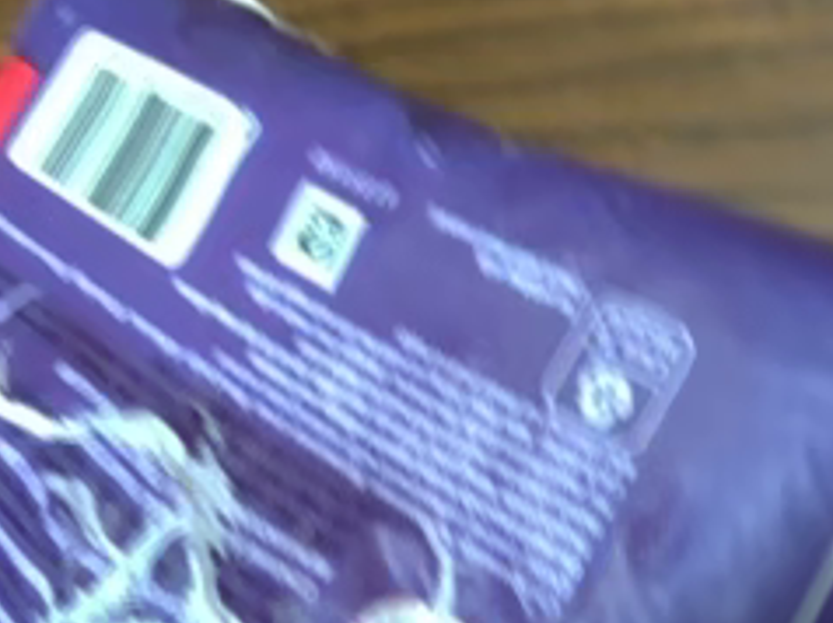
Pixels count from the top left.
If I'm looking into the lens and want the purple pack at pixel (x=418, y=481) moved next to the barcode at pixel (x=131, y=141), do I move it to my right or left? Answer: Right
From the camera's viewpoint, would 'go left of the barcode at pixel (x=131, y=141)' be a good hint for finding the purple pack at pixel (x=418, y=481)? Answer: No
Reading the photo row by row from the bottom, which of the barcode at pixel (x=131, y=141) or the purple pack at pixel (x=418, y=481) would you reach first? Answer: The purple pack
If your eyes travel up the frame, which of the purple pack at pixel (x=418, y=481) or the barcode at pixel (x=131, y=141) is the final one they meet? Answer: The barcode
